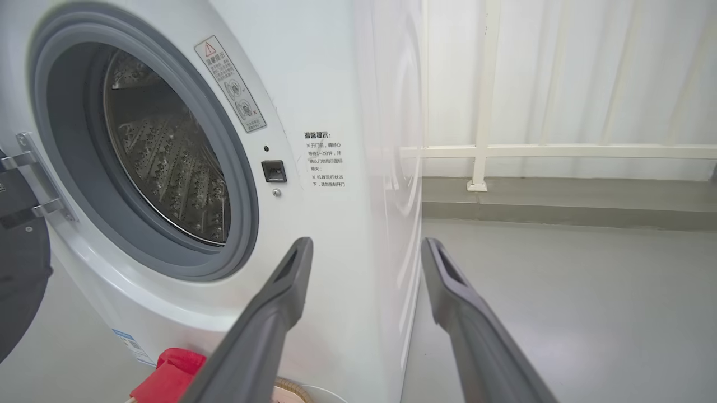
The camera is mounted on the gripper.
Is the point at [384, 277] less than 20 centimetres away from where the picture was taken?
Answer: no
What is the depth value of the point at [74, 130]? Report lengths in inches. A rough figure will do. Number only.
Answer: 14
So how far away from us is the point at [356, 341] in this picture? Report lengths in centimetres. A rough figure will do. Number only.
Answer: 32
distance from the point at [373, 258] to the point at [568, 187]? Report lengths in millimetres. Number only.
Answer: 1114
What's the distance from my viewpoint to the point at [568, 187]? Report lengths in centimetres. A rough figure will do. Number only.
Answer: 103
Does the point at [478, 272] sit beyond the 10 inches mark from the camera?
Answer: yes
